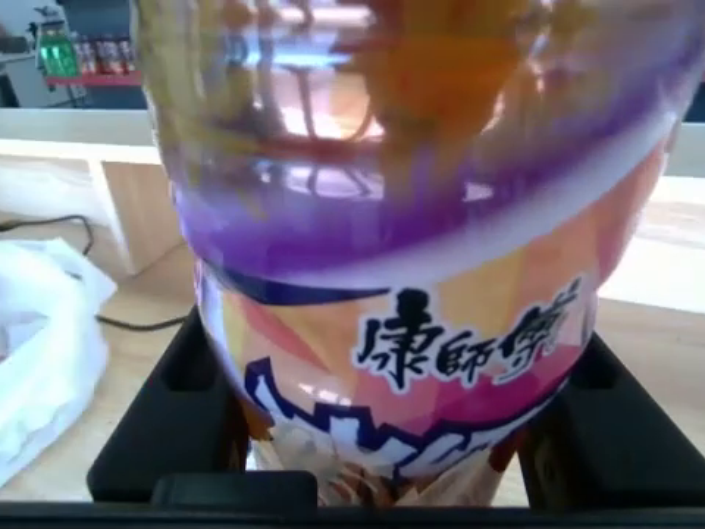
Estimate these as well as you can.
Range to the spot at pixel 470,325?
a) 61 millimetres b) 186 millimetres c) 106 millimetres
a
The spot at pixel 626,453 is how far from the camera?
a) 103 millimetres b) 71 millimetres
b
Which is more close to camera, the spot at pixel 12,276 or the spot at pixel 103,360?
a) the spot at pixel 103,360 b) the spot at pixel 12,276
a
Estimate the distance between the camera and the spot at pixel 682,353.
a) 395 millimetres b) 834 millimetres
a
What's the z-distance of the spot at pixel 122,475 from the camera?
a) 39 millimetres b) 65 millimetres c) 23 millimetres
b
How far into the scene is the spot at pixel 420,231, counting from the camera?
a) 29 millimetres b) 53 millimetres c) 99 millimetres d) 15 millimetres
b
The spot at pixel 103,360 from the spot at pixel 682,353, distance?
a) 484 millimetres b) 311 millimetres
a
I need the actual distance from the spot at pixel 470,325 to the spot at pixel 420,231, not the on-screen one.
15 millimetres.
